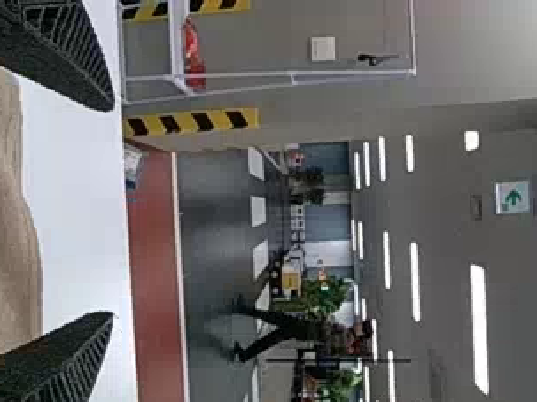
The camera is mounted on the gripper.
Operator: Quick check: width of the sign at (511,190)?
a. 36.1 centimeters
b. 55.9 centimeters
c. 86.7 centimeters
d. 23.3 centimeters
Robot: d. 23.3 centimeters
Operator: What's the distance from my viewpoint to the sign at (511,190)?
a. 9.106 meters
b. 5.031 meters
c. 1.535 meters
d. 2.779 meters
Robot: d. 2.779 meters
